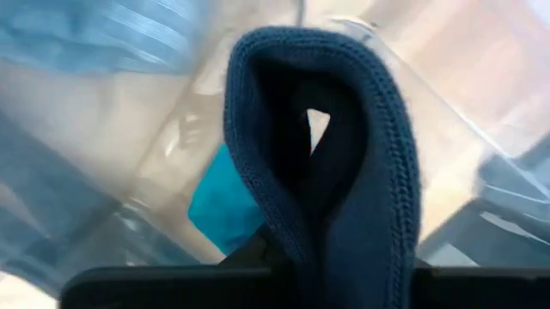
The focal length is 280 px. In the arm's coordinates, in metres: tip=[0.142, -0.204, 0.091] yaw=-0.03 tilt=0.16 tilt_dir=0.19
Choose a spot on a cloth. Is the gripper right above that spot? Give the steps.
Cloth: at (350, 264)
Spot straight below the gripper: (269, 140)
Error right in the picture ≈ -0.002 m
Error up in the picture ≈ 0.014 m, ignoring height (the point only appears below the landing spot because of the viewpoint)
Picture right, in the arm's axes = (cos(yaw), sin(yaw)) = (cos(-0.03), sin(-0.03)) = (1.000, -0.030)
Picture up, in the arm's axes = (-sin(yaw), cos(yaw)) = (0.030, 1.000)
Move = error right * picture right + error up * picture up = -0.002 * (1.000, -0.030) + 0.014 * (0.030, 1.000) = (-0.002, 0.014) m
New position = tip + move = (0.142, -0.204) + (-0.002, 0.014) = (0.140, -0.190) m
Length of the move = sqrt((-0.002)^2 + 0.014^2) = 0.014 m
Lined up (within 0.02 m)? 0.014 < 0.02, so yes
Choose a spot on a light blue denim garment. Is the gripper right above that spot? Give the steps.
Light blue denim garment: at (163, 37)
Spot straight below the gripper: (269, 140)
Error right in the picture ≈ -0.066 m
Error up in the picture ≈ 0.071 m
Picture right, in the arm's axes = (cos(yaw), sin(yaw)) = (cos(-0.03), sin(-0.03)) = (1.000, -0.030)
Picture up, in the arm's axes = (-sin(yaw), cos(yaw)) = (0.030, 1.000)
Move = error right * picture right + error up * picture up = -0.066 * (1.000, -0.030) + 0.071 * (0.030, 1.000) = (-0.064, 0.073) m
New position = tip + move = (0.142, -0.204) + (-0.064, 0.073) = (0.078, -0.131) m
Length of the move = sqrt((-0.064)^2 + 0.073^2) = 0.097 m
Lined up (within 0.02 m)? 0.097 >= 0.02, so no
